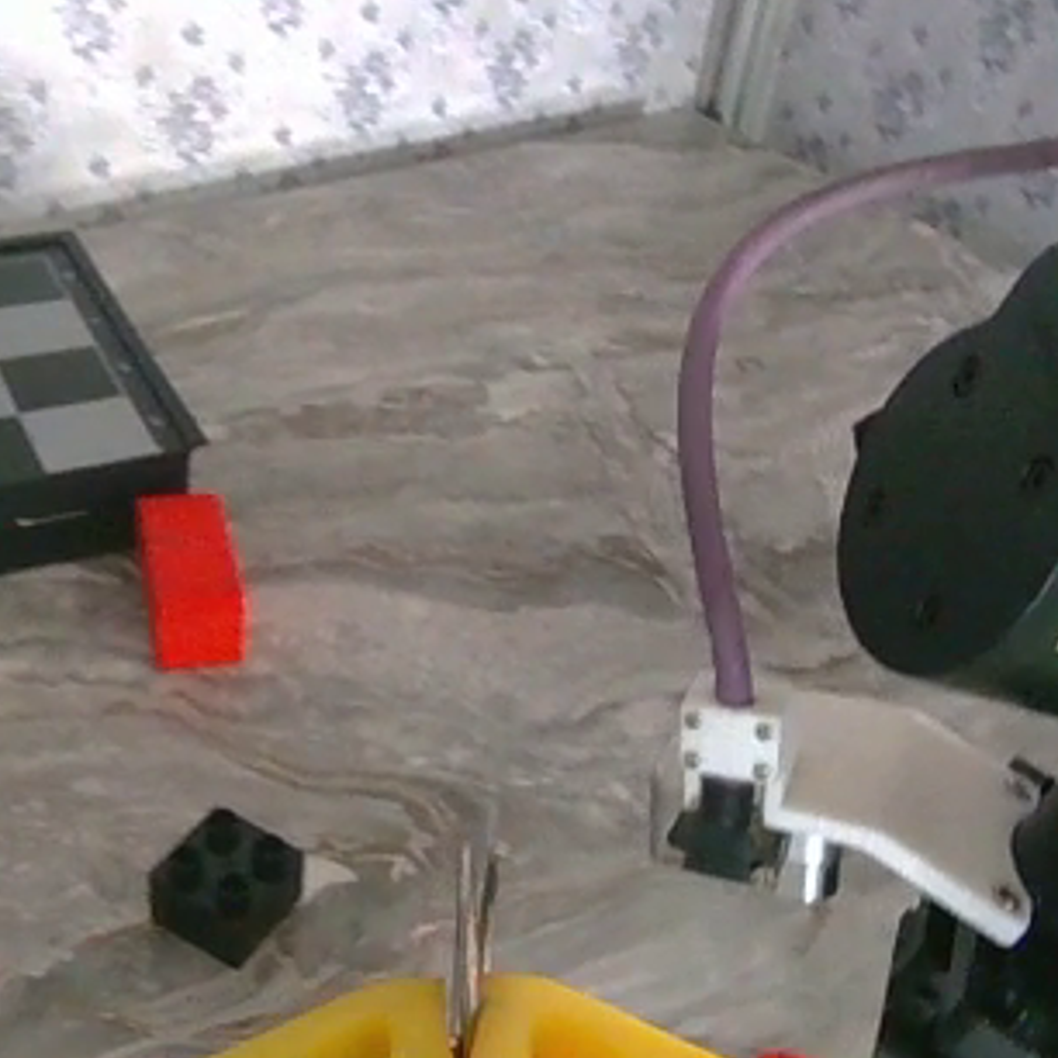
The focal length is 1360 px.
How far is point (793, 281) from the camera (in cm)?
73.9
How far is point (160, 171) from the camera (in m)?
0.757
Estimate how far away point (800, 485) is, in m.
0.583
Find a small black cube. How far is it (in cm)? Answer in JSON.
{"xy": [229, 879], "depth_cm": 36.6}
